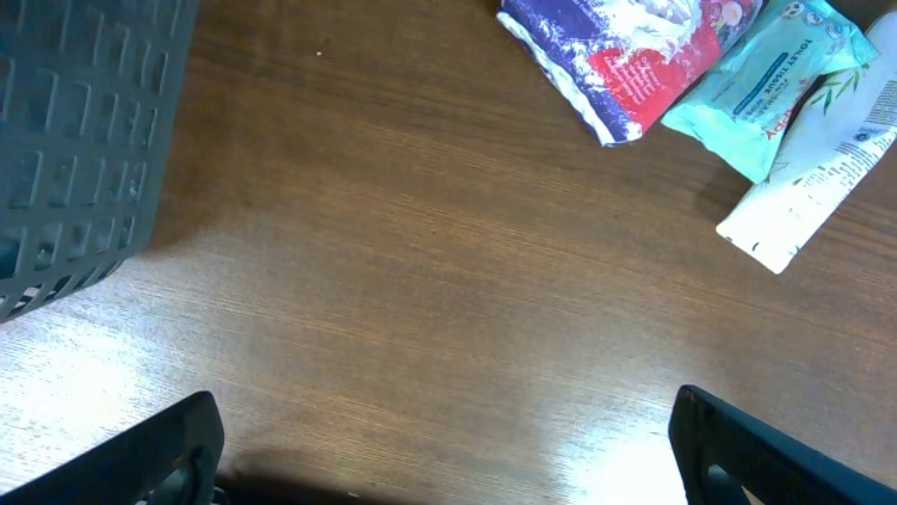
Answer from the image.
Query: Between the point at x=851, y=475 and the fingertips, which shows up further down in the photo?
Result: The point at x=851, y=475
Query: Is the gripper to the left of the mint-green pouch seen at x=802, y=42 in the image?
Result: Yes
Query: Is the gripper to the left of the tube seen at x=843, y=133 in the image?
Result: Yes
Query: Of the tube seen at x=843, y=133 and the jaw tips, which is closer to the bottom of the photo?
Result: The jaw tips
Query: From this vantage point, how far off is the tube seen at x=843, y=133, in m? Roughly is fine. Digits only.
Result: 0.32
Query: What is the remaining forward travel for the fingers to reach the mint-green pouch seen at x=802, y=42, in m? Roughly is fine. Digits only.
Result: 0.27
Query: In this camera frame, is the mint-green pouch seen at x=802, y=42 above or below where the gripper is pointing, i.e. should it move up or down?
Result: up
